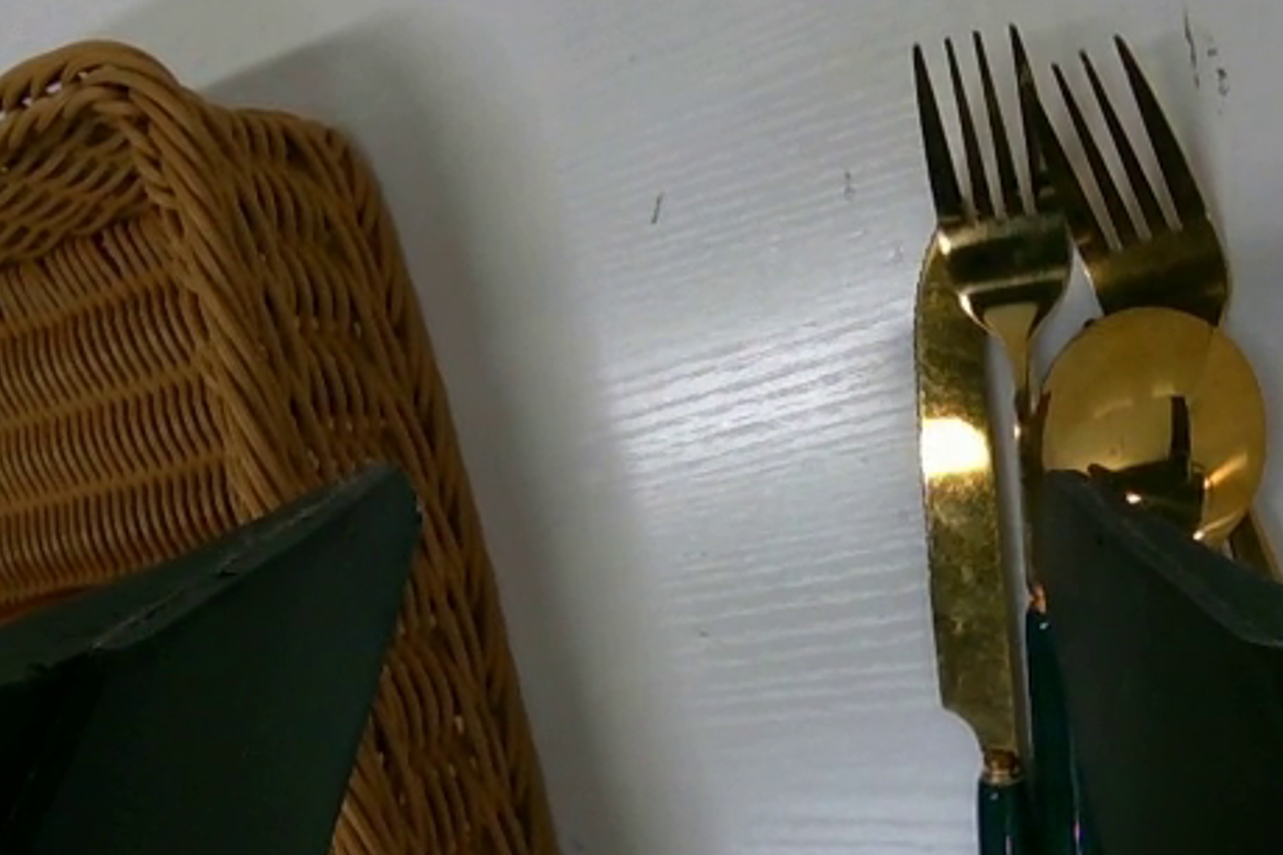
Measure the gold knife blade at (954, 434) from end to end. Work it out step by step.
Real size ≈ 10.5 cm
Edges: (935, 241), (987, 761)
Size in pixels = √((987 - 935)² + (761 - 241)²) = 523 px
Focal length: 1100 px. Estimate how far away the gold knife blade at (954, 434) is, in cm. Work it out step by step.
Distance from the camera = focal length · real size / size in pixels = 1100 · 10.5 / 523 = 22.1 cm
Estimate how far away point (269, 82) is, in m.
0.30
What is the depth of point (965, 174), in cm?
21.3
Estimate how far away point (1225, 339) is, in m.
0.20
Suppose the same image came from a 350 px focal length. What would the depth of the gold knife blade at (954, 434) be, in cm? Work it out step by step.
Distance from the camera = focal length · real size / size in pixels = 350 · 10.5 / 523 = 7.0 cm
